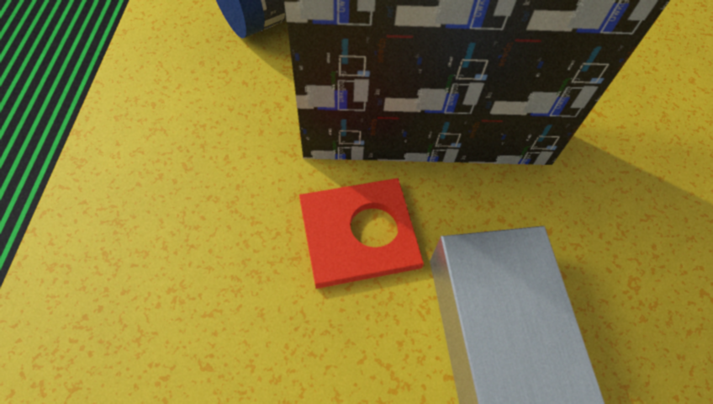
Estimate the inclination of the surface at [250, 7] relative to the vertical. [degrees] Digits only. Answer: 13
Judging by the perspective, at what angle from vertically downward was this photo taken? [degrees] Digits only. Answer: 28
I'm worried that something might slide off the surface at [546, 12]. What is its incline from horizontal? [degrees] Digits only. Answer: 90
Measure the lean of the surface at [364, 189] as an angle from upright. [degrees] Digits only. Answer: 90
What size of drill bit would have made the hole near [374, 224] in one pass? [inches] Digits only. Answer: 1.2
